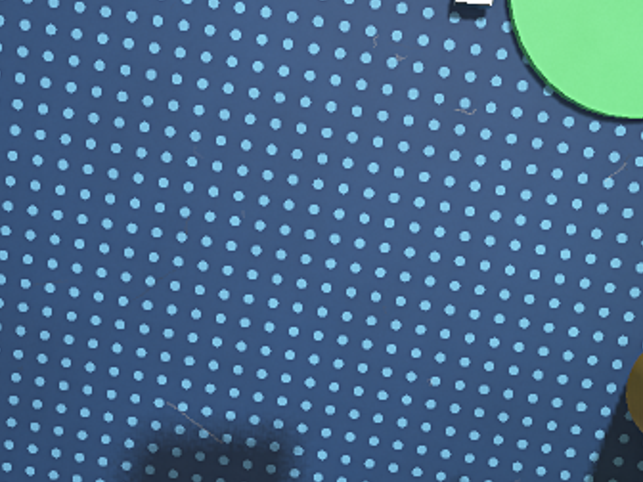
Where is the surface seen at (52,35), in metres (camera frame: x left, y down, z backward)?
(0.092, -0.071, -0.196)

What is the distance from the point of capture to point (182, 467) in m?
0.212

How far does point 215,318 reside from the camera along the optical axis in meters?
0.203

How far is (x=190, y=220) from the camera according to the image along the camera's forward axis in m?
0.200

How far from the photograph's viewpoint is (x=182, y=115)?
0.195m

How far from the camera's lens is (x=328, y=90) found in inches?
7.46

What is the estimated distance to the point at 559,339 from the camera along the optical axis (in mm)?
193

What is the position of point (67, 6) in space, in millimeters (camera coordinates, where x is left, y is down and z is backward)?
(86, -80, -194)

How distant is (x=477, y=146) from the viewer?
0.614 ft

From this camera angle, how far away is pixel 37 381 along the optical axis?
213 millimetres

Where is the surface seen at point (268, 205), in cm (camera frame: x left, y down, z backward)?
(1.8, -1.3, -19.6)

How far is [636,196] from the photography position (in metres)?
0.184
